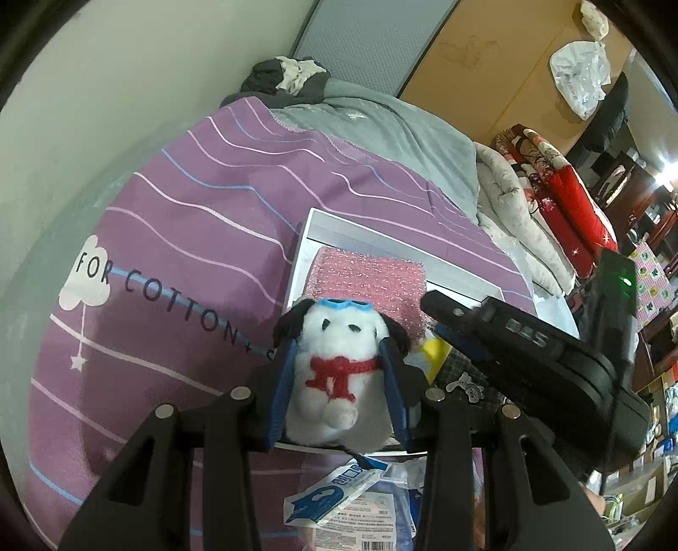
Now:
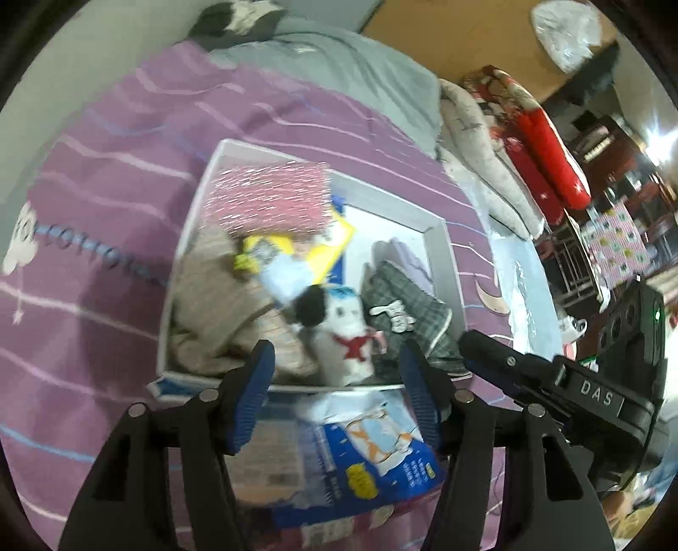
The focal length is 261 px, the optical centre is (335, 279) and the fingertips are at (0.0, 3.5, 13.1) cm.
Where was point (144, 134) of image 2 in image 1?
[228, 190]
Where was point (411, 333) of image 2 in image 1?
[484, 401]
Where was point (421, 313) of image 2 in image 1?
[485, 381]
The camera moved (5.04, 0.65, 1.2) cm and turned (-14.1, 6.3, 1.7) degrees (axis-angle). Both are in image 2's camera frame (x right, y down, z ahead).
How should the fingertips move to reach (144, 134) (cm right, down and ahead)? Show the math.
Same point in image 1: (228, 190)
Lens distortion: too large to triangulate
Depth ~ 15.3 cm
Right of the camera ~ -16.4 cm
Down from the camera ~ -12.5 cm
Offset = (right, down, depth) - fingertips = (-16.4, -12.5, 15.3) - (0.0, 3.5, 13.1) = (-16.4, -16.0, 2.2) cm
Between the fingers? no
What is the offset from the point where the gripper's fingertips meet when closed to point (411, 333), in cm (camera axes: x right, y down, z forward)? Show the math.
Same point in image 1: (484, 401)
Lens distortion: too large to triangulate
Depth ~ 19.6 cm
Right of the camera ~ 6.0 cm
Down from the camera ~ 4.3 cm
Offset = (right, down, depth) - fingertips = (6.0, 4.3, 19.6) - (0.0, 3.5, 13.1) = (6.0, 0.8, 6.5) cm
Between the fingers? no
